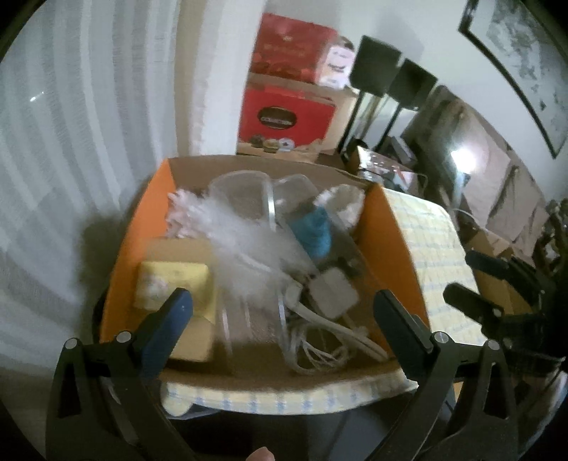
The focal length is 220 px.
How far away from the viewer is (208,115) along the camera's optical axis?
30.1 cm

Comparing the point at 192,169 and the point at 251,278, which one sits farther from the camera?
the point at 192,169

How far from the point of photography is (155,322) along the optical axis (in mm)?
74

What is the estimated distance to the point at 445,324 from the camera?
0.914 feet

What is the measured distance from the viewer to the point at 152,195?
21.3 centimetres

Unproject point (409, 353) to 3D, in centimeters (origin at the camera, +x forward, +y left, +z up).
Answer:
(6.6, -5.1, -5.0)

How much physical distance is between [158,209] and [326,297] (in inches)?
8.87

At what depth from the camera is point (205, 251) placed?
8.11 inches

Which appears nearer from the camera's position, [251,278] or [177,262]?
[177,262]

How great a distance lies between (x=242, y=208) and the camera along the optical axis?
0.792ft

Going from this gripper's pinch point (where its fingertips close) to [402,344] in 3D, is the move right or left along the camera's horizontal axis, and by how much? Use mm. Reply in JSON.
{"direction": "right", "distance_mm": 50}

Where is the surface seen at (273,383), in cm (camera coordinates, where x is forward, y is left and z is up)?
(13.5, 0.6, -11.5)

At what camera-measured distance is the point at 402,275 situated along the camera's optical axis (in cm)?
22.8

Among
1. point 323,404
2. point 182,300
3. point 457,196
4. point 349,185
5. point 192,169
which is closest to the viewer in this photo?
point 182,300

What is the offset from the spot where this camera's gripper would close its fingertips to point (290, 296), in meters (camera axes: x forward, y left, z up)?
(0.099, -0.009, -0.037)

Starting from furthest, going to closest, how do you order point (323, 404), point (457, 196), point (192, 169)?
1. point (457, 196)
2. point (192, 169)
3. point (323, 404)

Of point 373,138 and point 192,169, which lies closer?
point 192,169

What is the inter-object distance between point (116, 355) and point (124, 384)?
1.5 centimetres

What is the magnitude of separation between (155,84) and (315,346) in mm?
391

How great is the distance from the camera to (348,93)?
0.627 metres

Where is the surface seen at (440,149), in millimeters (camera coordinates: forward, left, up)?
(837, -793, 401)

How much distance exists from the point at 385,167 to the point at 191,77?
0.781 meters

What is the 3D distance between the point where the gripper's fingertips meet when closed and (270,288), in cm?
10.8

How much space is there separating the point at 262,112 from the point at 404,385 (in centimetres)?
69.9

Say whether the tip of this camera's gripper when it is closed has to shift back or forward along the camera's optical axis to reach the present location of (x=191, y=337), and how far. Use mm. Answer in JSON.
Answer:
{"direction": "forward", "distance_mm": 35}

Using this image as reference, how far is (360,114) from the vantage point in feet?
3.334

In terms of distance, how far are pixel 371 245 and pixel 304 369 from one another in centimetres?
19.0
